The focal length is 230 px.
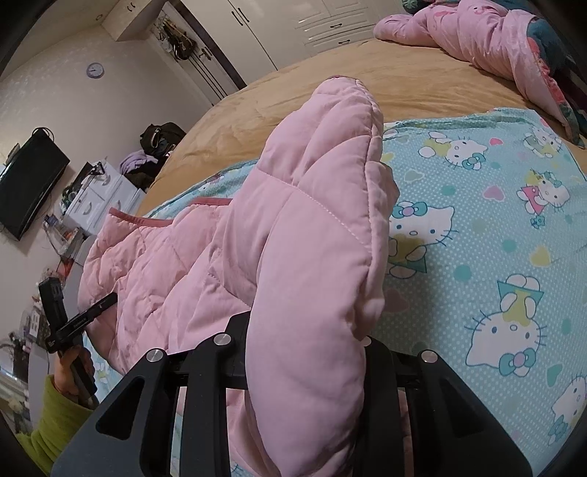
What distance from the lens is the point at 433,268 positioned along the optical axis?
214 millimetres

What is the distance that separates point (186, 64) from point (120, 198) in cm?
225.4

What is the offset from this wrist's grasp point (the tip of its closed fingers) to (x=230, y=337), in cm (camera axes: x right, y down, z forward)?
(-2.4, 0.0, -5.2)

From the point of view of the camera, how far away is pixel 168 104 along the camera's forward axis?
2.220 m

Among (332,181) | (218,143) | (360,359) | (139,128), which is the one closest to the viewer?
(360,359)

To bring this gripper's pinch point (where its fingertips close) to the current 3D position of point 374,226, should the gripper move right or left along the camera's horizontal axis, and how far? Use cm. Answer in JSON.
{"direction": "right", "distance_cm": 2.7}

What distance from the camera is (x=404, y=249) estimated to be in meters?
0.243

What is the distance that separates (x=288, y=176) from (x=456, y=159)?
320 mm

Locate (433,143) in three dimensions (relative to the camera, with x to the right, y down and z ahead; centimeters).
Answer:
(24.3, -16.7, 30.1)

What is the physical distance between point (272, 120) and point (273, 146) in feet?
2.017

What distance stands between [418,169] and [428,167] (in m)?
0.019

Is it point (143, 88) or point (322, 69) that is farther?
point (143, 88)

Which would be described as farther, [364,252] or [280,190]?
[280,190]

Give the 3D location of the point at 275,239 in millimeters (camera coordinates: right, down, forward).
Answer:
(-7, -1, 96)

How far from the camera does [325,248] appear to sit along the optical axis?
0.077 m

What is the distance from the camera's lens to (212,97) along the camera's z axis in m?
2.648

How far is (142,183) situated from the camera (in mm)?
1493

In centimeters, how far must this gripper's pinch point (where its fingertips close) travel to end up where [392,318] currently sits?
13.8

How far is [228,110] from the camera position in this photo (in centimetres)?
109.1

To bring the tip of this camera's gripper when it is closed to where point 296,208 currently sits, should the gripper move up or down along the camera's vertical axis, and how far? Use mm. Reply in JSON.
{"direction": "up", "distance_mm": 51}

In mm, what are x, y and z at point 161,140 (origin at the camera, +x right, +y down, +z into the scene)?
(-1312, -1020, 1837)

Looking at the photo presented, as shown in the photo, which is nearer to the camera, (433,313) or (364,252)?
(364,252)

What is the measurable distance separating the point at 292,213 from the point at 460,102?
0.536 m

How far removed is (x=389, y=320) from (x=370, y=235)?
179mm

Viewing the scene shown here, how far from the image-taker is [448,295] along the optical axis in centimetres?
18.9

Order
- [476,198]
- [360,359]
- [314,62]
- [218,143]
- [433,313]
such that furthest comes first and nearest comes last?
[314,62], [218,143], [476,198], [433,313], [360,359]

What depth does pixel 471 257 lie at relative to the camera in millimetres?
193
